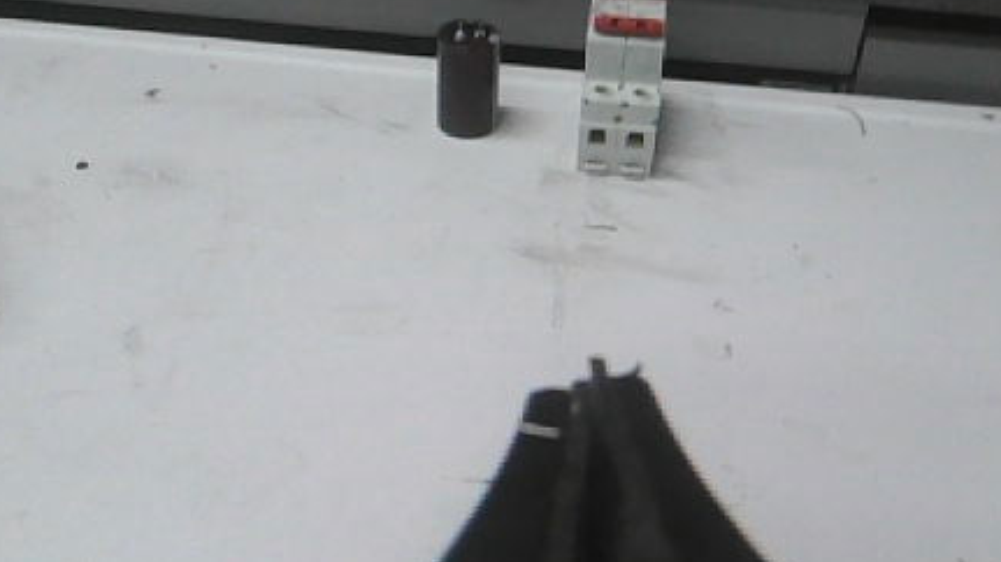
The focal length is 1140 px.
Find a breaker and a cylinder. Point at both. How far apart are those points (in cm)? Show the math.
Breaker: at (630, 24), depth: about 50.5 cm
Cylinder: at (465, 40), depth: about 52.4 cm
Difference in the image plane: about 7.5 cm
Depth difference = 52.4 - 50.5 = 1.9 cm
Straight-line distance = sqrt(difference in the image plane^2 + depth difference^2) = sqrt(7.5^2 + 1.9^2) = 7.7 cm
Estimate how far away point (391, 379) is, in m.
0.419
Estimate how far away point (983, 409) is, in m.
0.424
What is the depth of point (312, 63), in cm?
59.6
